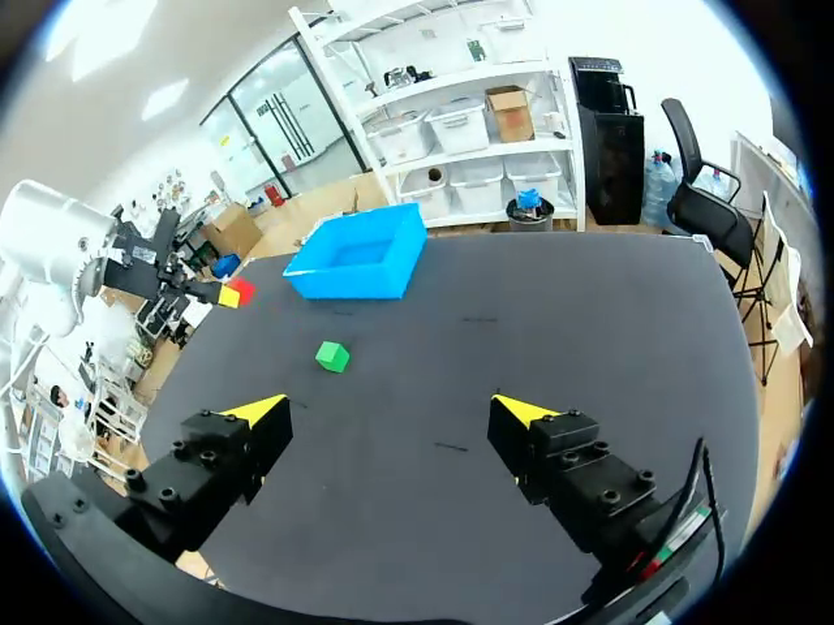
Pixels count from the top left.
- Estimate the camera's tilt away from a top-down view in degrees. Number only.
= 45
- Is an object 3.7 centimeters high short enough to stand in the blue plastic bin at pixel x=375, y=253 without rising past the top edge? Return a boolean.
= true
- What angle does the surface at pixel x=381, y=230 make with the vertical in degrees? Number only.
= 5
